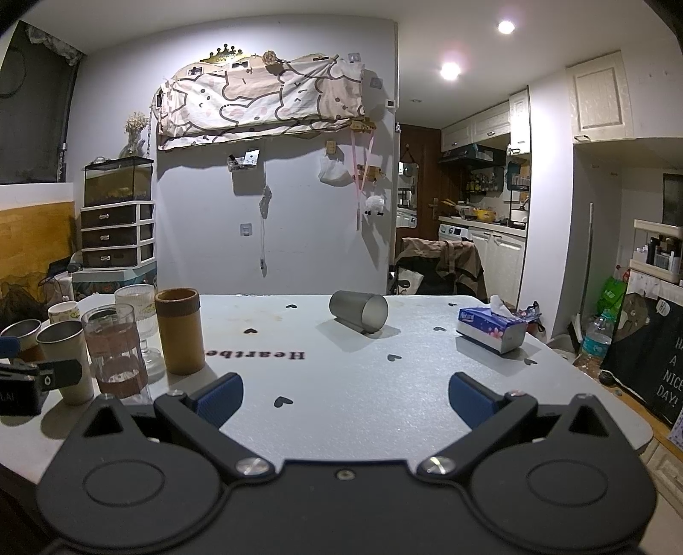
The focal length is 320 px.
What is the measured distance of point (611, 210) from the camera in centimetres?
143.2

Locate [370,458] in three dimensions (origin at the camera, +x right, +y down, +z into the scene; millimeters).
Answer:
(22, 167, 300)

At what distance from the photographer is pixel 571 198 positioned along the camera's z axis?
4.612 ft

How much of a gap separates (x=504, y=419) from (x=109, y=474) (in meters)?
0.094

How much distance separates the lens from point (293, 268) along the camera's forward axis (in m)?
1.420

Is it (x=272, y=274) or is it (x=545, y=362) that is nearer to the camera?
(x=545, y=362)

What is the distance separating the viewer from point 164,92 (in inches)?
41.81

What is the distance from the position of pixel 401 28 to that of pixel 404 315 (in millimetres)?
1546

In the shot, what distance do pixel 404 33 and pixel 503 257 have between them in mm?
1678

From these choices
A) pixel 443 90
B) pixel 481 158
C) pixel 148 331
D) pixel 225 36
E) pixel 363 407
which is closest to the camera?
pixel 363 407

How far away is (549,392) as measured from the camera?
402 mm

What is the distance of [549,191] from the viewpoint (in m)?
1.601

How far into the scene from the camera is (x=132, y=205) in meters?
1.056

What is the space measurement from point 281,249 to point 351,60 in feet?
3.105

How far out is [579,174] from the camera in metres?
1.355

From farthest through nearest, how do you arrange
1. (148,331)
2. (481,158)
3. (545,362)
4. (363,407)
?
(481,158) > (545,362) > (148,331) > (363,407)

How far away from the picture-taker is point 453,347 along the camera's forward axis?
56.3 centimetres

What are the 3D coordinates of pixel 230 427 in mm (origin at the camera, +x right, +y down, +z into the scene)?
(-137, 150, 329)

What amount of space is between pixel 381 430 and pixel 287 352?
0.239m

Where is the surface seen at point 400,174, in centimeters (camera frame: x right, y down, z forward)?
(57.7, -138.7, 338.3)

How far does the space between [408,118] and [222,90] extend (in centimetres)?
242.6

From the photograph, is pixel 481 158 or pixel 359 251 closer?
pixel 359 251

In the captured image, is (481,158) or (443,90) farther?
(481,158)
